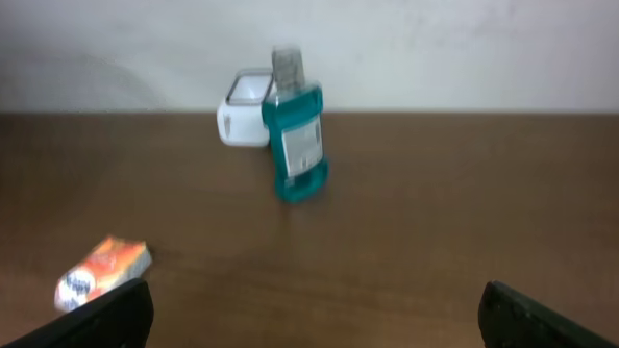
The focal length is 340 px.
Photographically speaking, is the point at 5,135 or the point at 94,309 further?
the point at 5,135

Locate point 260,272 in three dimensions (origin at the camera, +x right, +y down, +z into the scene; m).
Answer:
(-0.049, 0.098, 0.339)

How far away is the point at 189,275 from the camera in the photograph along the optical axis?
344 millimetres

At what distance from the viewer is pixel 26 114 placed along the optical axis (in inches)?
32.16

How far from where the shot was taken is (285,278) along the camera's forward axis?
32.9 centimetres

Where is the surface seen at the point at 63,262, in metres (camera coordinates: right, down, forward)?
(-0.276, 0.099, 0.379)

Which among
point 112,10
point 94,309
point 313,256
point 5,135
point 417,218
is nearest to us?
point 94,309

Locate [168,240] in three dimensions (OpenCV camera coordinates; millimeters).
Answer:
(-163, 76, 391)

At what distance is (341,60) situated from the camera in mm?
592

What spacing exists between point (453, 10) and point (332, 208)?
14.16 inches

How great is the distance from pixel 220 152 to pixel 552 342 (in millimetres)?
533

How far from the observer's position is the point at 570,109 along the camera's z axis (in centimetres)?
54.3

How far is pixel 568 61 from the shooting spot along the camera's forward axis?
0.51 metres

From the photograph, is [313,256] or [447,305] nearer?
[447,305]

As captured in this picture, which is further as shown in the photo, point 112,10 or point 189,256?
point 112,10

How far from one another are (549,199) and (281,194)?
12.39 inches

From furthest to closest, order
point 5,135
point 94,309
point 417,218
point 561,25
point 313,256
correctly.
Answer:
point 5,135 > point 561,25 > point 417,218 > point 313,256 > point 94,309

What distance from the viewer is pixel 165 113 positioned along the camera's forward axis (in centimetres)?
73.4

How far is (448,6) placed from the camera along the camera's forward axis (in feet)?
1.66

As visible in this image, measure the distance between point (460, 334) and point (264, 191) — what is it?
11.08 inches

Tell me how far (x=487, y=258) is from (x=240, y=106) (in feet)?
1.32

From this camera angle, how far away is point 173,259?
365 millimetres
